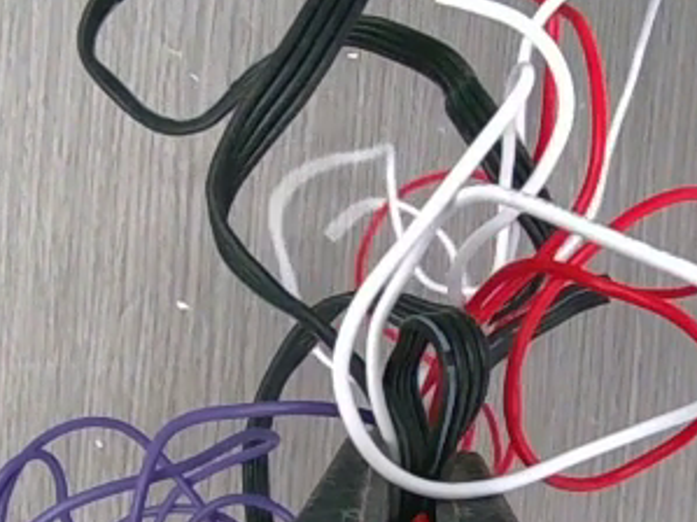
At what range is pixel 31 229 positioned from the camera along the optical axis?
31.4 cm

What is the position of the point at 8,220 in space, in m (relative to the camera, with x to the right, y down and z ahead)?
(-0.101, -0.011, 0.313)

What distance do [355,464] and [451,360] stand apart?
20 mm

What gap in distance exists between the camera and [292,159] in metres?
0.325

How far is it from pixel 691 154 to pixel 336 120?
0.406 ft

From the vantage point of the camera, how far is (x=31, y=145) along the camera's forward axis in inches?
12.36

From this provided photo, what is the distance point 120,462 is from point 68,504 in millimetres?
20

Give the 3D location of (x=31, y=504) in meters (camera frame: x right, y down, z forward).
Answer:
(-0.097, 0.075, 0.312)

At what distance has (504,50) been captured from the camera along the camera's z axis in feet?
1.101

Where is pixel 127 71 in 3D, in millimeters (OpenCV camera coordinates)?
(-66, -57, 319)

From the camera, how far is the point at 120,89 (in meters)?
0.314

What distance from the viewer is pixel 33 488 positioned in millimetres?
312

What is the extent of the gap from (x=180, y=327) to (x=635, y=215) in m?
0.154

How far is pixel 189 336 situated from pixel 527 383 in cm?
11.2

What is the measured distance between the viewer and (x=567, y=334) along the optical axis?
1.110 ft

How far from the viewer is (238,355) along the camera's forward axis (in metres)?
0.322

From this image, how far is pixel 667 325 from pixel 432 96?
0.113 m

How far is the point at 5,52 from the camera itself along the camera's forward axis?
1.029ft
